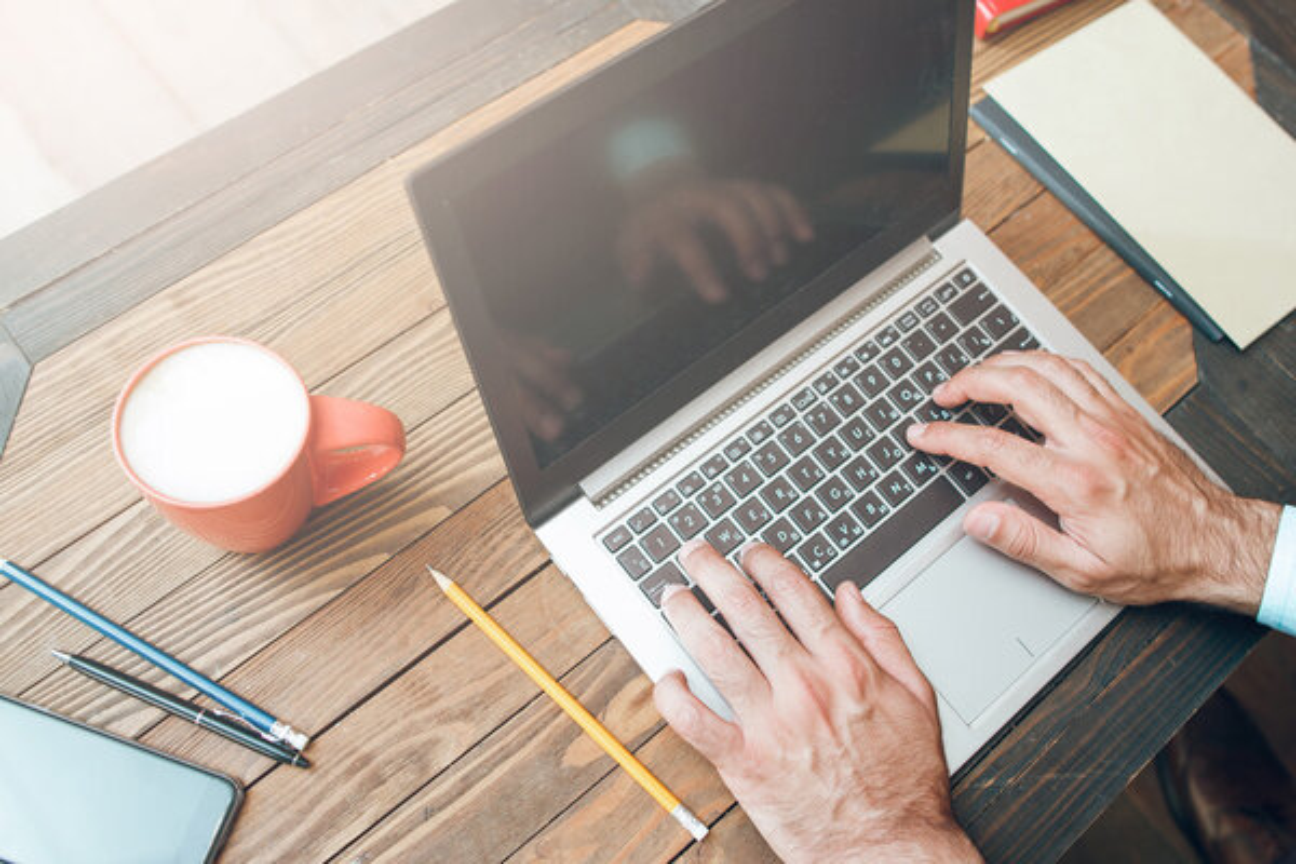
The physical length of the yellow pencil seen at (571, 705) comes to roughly 181 mm.
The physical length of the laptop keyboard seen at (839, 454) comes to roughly 227 mm.
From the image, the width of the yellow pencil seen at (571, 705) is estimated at 7 mm.
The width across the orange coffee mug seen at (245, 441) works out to 124 mm.
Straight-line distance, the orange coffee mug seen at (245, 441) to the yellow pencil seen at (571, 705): 192 mm.
